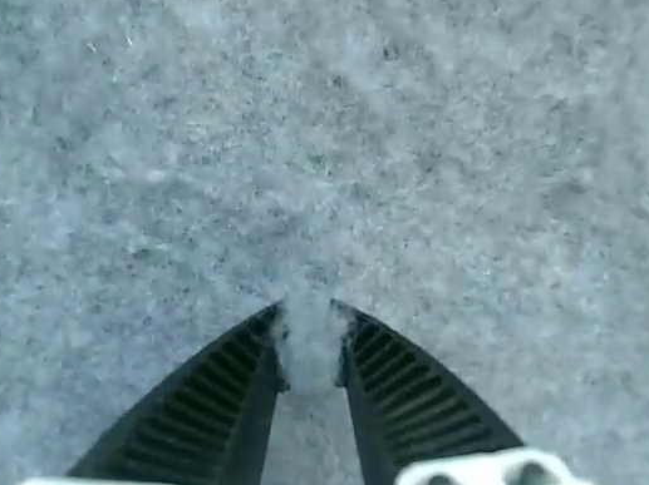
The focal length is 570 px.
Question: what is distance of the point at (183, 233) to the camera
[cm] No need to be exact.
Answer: Roughly 13 centimetres.

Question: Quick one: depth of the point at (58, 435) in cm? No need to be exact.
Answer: Roughly 13 centimetres.

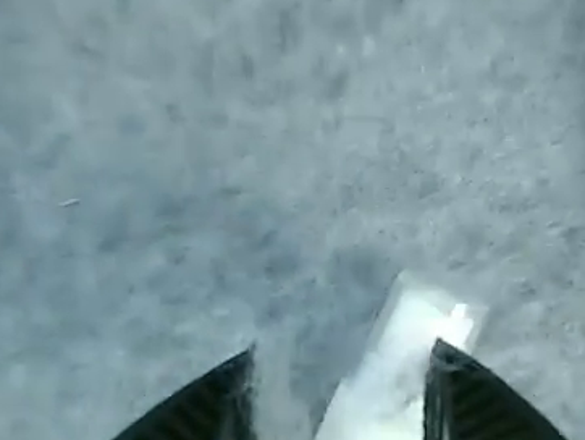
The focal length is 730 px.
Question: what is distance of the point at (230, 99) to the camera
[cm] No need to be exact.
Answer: Roughly 13 centimetres.

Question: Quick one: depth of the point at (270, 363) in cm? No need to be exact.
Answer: Roughly 14 centimetres.

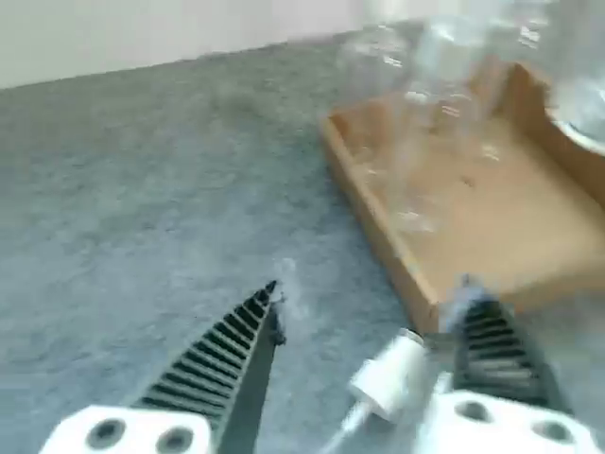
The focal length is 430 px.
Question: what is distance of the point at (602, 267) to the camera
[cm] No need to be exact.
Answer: Roughly 22 centimetres.

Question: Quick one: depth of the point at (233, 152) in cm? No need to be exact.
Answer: Roughly 33 centimetres.

